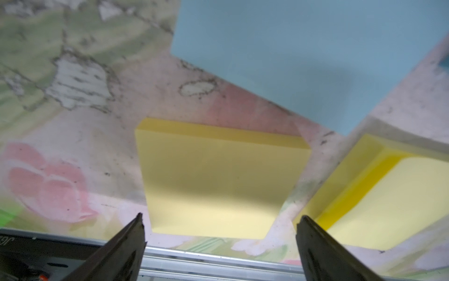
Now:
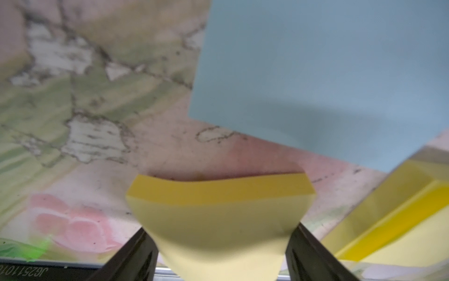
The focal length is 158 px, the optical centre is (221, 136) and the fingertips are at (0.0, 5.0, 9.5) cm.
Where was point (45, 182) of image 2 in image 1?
[23, 129]
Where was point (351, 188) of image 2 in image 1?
[319, 161]
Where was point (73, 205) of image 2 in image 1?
[50, 160]
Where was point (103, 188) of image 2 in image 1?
[84, 141]
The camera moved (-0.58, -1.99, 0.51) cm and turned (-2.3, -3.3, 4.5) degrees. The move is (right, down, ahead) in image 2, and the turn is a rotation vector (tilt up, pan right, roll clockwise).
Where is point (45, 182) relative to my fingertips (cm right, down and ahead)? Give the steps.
In image 1: (23, 129)
Lens distortion: small
Without the rotation = (23, 129) rotated by (2.3, 3.3, -4.5) degrees = (45, 138)
Shift in y = 138 - 182 = -44 px
Pixels from centre = 138 - 136 = 2 px
Depth = (focal length · move down - pixels from centre · move ahead) / shift = (158 · (-1.99) - 2 · 0.51) / (-44) = (-314.42 - 1.02) / (-44) = -315.44 / (-44) = 7.2 cm
Right of the camera = (x - centre x) · depth / focal length = (45 - 221) · 7.2 / 158 = -8.0 cm
Down from the camera = (y - centre y) · depth / focal length = (182 - 136) · 7.2 / 158 = 2.1 cm
Offset = (right, down, depth) - fingertips = (-8.0, 2.1, 7.2) - (0.0, 5.0, 9.5) = (-8.0, -2.9, -2.3) cm
If I closed now, would that point be between the fingertips? no
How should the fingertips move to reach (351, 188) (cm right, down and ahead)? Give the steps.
In image 1: (319, 161)
Lens distortion: small
Without the rotation = (319, 161) rotated by (2.3, 3.3, -4.5) degrees = (333, 147)
Shift in y = 147 - 188 = -41 px
Pixels from centre = 147 - 136 = 11 px
Depth = (focal length · move down - pixels from centre · move ahead) / shift = (158 · (-1.99) - 11 · 0.51) / (-41) = (-314.42 - 5.61) / (-41) = -320.03 / (-41) = 7.8 cm
Right of the camera ≈ 6.4 cm
Down from the camera ≈ 2.4 cm
Offset = (right, down, depth) - fingertips = (6.4, 2.4, 7.8) - (0.0, 5.0, 9.5) = (6.4, -2.6, -1.7) cm
If I closed now, would that point be between the fingertips? no
